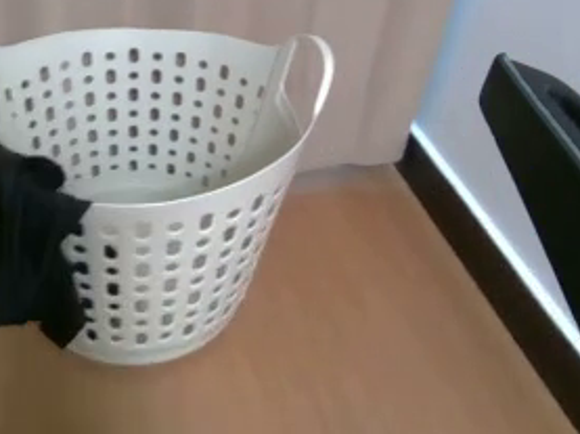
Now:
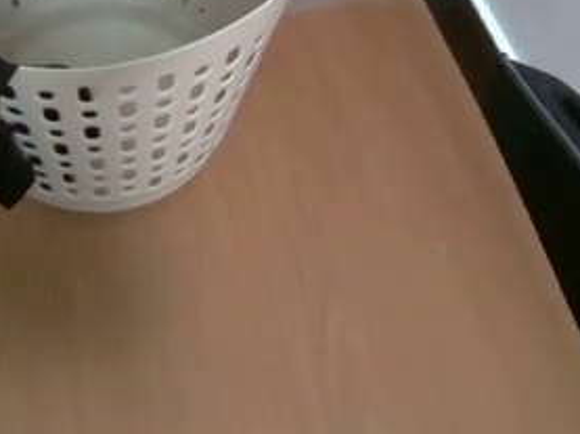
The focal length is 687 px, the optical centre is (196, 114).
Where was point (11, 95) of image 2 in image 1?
[79, 231]
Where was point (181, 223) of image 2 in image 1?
[209, 376]
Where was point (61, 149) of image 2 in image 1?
[113, 289]
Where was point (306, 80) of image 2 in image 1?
[313, 251]
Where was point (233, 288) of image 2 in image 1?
out of view
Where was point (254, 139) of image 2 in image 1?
[271, 302]
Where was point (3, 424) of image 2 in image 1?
out of view
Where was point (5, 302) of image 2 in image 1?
out of view
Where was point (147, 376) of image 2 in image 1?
out of view
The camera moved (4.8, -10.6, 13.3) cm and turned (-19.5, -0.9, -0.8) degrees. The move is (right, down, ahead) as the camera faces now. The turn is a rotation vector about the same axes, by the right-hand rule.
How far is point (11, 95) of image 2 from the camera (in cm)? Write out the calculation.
Match in image 1: (79, 231)
Lens distortion: small
With the camera's turn undone = (79, 231) rotated by (19.5, 0.9, 0.8) degrees = (90, -7)
Parallax in y = -7 - 95 = -102 px
Pixels from centre = -7 - 114 = -121 px
Depth = (focal length · move down - pixels from centre · move ahead) / parallax = (687 · (-10.6) - (-121) · 13.3) / (-102) = (-7282.2 - (-1609.3)) / (-102) = -5672.9 / (-102) = 55.6 cm
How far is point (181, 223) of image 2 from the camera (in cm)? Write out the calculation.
Match in image 1: (209, 376)
Lens distortion: small
With the camera's turn undone = (209, 376) rotated by (19.5, 0.9, 0.8) degrees = (217, 131)
Parallax in y = 131 - 223 = -92 px
Pixels from centre = 131 - 114 = 17 px
Depth = (focal length · move down - pixels from centre · move ahead) / parallax = (687 · (-10.6) - 17 · 13.3) / (-92) = (-7282.2 - 226.1) / (-92) = -7508.3 / (-92) = 81.6 cm
